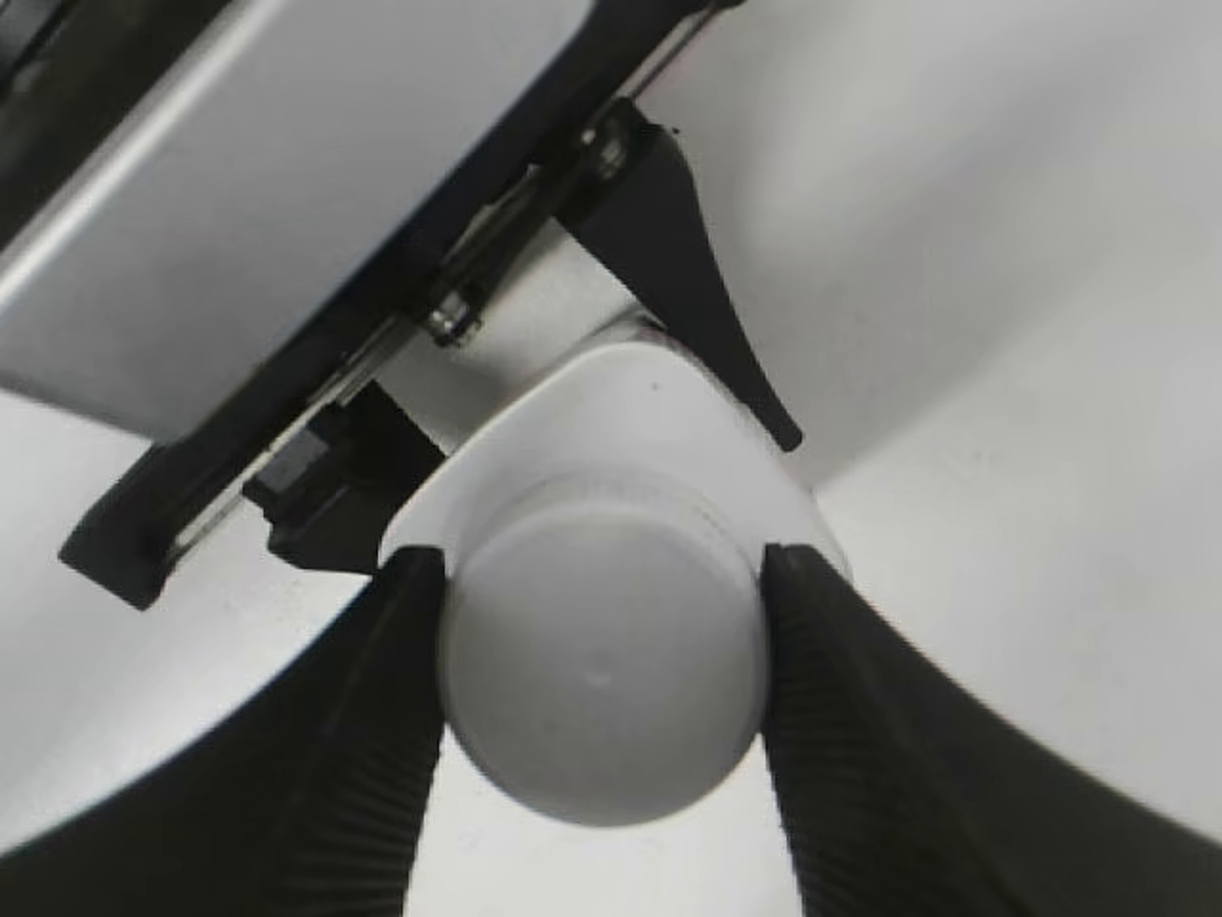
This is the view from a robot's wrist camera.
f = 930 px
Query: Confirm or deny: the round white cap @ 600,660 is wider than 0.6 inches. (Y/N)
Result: Y
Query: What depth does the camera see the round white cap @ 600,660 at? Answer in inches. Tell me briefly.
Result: In camera coordinates, the round white cap @ 600,660 has a depth of 4.0 inches.
